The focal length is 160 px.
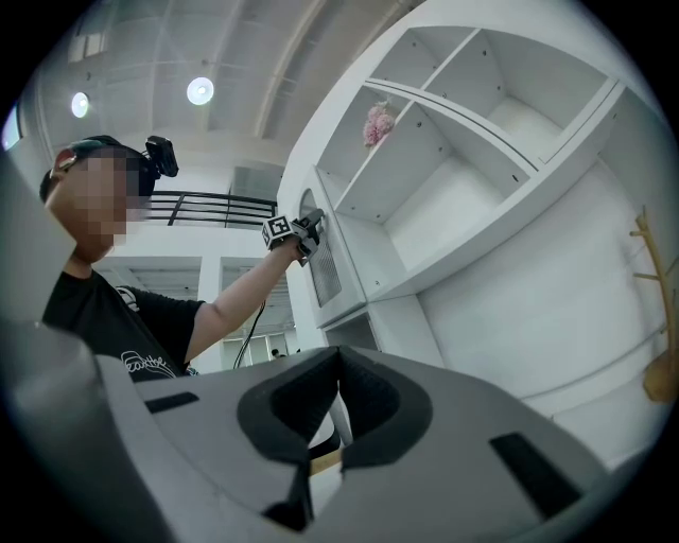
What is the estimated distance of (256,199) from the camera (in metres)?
2.508

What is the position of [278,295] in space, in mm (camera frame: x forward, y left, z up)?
(3459, 1350, -606)

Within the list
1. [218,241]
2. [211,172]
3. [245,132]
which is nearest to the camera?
[218,241]

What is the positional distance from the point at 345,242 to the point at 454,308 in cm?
37.8

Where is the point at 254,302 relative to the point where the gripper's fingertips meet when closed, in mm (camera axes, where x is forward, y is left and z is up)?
(255, 199, -31)

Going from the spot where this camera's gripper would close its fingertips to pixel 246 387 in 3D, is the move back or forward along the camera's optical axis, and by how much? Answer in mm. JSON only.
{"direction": "back", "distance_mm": 58}

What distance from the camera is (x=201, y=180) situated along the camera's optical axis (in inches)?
90.50

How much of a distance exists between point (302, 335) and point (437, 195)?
1.467m

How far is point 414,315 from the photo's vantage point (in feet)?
1.444

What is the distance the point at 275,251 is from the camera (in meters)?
0.422

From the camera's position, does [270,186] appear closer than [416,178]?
No

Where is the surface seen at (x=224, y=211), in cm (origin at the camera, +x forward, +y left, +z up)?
(210.6, 177.1, 88.7)

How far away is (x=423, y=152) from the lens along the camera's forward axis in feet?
1.224

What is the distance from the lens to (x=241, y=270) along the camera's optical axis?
2180mm

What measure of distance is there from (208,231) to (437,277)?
7.657 ft

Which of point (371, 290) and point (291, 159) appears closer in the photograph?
point (371, 290)

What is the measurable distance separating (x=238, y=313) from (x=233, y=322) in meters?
0.026

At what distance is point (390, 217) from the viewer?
23.79 inches

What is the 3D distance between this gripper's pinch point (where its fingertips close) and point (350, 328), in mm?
550

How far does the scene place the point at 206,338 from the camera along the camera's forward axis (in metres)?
0.284

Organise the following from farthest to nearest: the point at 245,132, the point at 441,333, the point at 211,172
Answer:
the point at 245,132
the point at 211,172
the point at 441,333

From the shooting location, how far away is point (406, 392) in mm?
49

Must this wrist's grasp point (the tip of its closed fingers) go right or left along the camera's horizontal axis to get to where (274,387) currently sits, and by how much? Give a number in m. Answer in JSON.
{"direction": "left", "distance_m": 0.018}

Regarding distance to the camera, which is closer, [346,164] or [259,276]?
[259,276]

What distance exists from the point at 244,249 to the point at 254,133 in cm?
372.9

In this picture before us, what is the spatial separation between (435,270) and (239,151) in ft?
14.244

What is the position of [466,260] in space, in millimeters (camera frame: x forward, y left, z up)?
(313, -296, 19)
